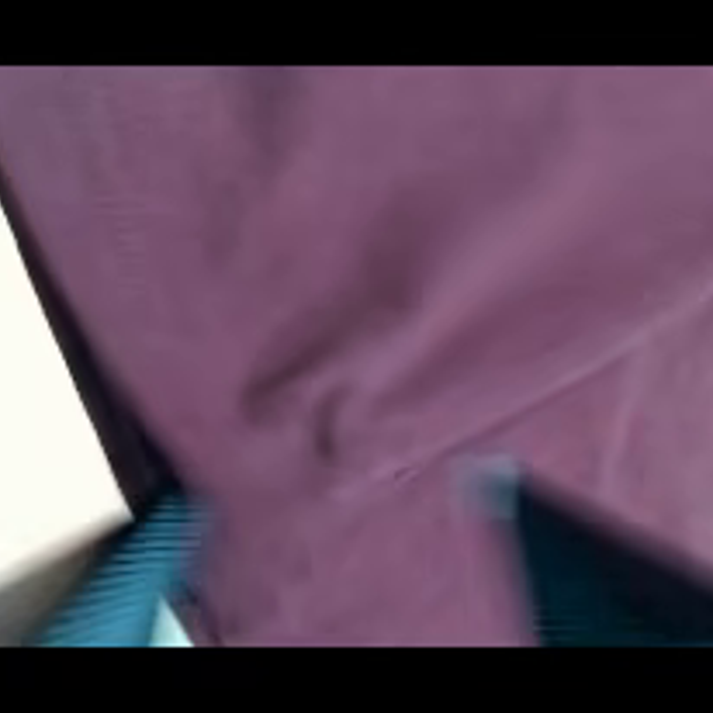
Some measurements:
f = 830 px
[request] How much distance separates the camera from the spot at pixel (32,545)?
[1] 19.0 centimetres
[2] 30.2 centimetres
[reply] 1
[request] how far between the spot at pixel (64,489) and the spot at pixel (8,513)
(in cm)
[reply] 1.3 centimetres.
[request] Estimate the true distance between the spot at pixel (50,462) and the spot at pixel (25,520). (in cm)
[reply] 1.5 centimetres.
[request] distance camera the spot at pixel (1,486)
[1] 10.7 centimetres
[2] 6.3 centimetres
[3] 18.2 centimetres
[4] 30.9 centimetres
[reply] 3
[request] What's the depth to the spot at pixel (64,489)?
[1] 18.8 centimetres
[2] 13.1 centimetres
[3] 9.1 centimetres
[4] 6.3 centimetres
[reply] 1
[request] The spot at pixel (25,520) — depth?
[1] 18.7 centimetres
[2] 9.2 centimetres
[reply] 1
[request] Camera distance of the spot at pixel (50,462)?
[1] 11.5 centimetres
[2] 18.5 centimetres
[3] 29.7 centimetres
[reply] 2
